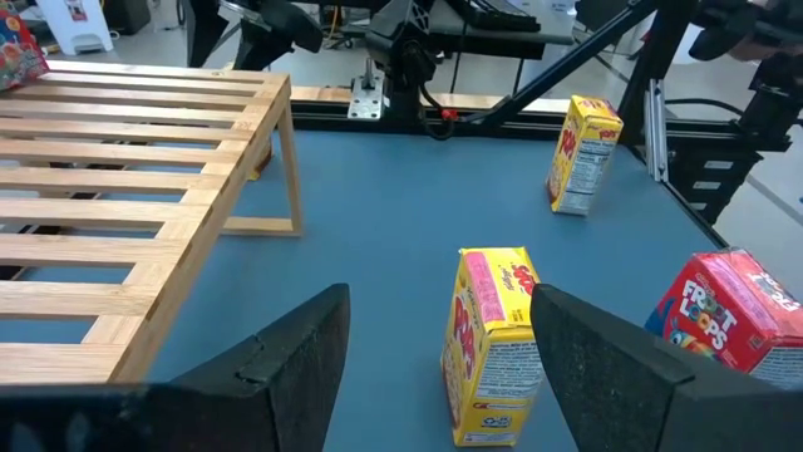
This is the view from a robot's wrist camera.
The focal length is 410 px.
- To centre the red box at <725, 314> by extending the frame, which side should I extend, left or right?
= right
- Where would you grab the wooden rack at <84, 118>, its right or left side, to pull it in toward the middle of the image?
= right
